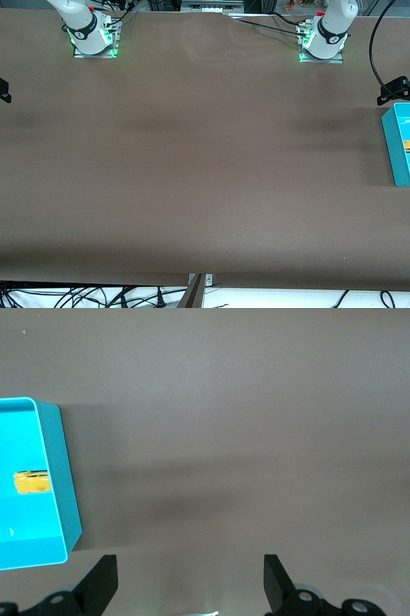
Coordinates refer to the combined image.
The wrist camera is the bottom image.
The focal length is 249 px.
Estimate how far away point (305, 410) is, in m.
0.57
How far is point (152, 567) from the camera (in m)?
0.63
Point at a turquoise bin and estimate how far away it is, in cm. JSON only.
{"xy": [61, 475], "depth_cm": 49.4}
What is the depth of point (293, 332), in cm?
52.9
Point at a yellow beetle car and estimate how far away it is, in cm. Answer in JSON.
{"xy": [32, 482], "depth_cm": 51.7}
